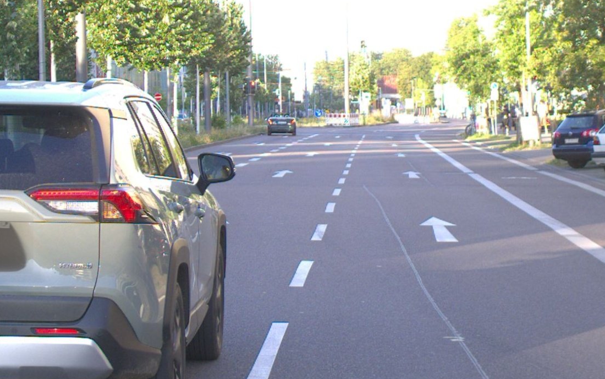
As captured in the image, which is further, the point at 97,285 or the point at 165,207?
the point at 165,207

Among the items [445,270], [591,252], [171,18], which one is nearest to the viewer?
[445,270]

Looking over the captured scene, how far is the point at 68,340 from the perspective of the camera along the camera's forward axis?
7.43 metres

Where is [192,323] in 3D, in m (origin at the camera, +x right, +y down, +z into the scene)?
(-0.51, 0.62, 8.78)

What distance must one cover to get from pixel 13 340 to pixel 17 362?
9cm

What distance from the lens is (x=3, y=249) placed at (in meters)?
7.44

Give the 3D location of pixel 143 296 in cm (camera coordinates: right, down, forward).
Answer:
(-65, 43, 764)

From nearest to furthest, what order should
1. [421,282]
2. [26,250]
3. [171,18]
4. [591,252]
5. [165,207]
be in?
[26,250] < [165,207] < [421,282] < [591,252] < [171,18]

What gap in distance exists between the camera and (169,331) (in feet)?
26.0

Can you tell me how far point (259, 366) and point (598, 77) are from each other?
4192cm

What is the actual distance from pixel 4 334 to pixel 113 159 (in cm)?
91

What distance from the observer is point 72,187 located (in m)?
7.53

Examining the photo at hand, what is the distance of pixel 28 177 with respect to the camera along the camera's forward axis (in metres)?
9.11

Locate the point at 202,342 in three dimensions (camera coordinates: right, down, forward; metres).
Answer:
(-0.50, 0.76, 9.47)

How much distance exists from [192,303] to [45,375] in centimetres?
144

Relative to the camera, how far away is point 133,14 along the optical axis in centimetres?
5671

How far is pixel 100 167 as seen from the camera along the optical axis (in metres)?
7.67

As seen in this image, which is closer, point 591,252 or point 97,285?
point 97,285

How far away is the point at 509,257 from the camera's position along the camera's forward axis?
69.6 ft

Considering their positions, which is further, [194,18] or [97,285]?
[194,18]

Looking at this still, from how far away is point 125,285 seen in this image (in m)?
7.51

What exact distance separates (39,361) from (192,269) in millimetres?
1564

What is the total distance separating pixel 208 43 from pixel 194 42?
9612 millimetres
